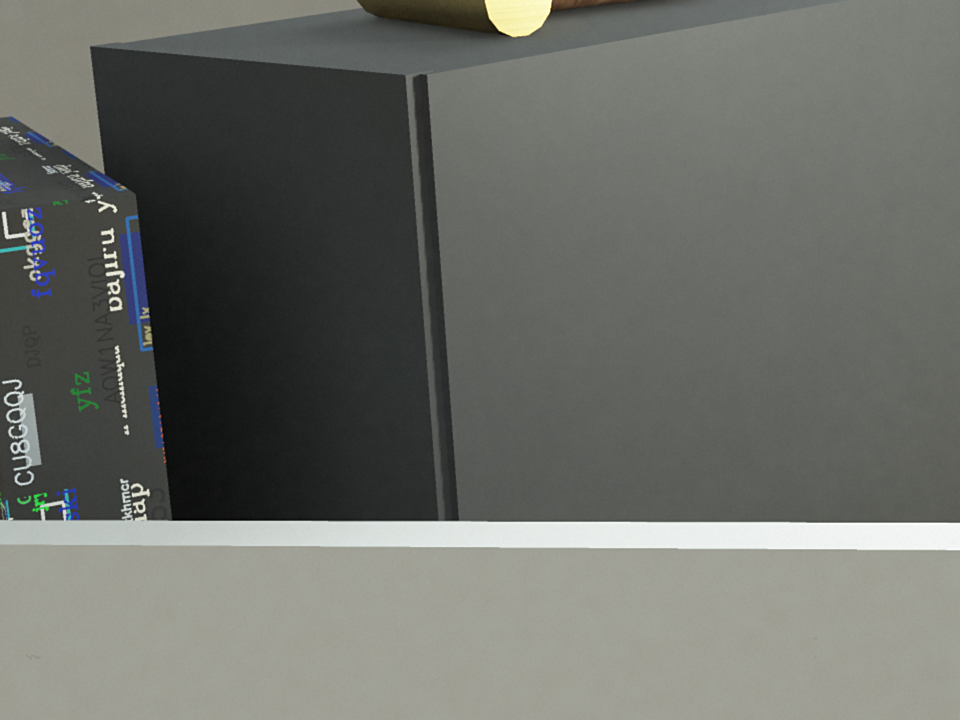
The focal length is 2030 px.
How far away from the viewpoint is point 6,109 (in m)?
3.948

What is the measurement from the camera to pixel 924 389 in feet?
2.730

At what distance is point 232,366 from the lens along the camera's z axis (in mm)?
747

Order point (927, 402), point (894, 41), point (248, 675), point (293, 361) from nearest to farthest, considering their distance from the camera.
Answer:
point (248, 675)
point (293, 361)
point (894, 41)
point (927, 402)

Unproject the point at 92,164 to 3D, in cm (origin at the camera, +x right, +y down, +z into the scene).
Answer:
(-77.5, -39.1, 406.7)

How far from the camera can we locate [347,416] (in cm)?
69.8

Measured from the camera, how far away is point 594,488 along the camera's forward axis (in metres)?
0.713

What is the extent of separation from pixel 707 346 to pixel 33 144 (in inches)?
10.17

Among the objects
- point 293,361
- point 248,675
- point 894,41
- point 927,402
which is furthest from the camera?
point 927,402

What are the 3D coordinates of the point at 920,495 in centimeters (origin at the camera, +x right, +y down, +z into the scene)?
(18.2, 5.6, 84.2)

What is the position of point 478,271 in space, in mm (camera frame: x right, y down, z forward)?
(0, -29, 660)

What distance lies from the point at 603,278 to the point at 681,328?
0.046m

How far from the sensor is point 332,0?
14.078ft

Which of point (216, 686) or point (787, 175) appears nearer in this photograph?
point (216, 686)

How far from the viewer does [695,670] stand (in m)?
0.559

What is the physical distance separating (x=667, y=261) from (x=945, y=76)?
0.549 ft

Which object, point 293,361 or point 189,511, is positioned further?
point 189,511

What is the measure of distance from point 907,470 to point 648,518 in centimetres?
15.2

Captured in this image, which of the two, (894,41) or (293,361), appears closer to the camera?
(293,361)

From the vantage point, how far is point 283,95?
2.243ft

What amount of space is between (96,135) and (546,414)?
3491 mm

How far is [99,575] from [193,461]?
200mm

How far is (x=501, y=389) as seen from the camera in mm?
676
